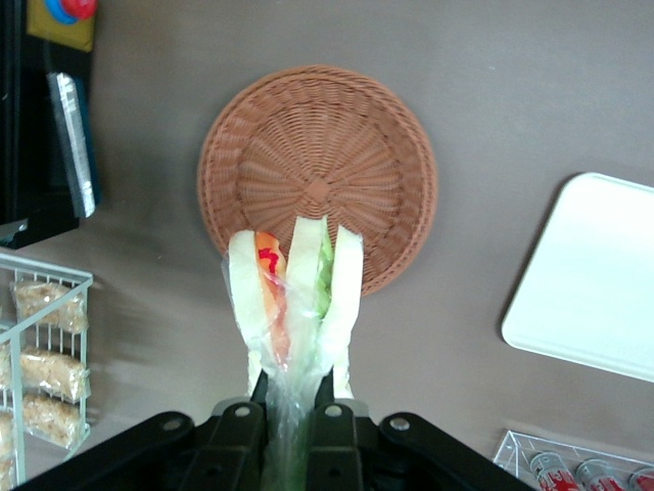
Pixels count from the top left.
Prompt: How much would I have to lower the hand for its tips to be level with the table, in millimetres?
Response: The tips are 398 millimetres up.

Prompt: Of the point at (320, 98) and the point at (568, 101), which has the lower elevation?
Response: It's the point at (568, 101).

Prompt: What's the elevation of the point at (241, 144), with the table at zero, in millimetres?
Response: Its height is 17 millimetres.

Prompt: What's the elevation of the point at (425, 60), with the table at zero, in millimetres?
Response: Its height is 0 millimetres.

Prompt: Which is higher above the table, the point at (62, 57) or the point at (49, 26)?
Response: It's the point at (49, 26).

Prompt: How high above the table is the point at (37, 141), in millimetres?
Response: Its height is 102 millimetres.

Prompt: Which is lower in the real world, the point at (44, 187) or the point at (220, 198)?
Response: It's the point at (220, 198).

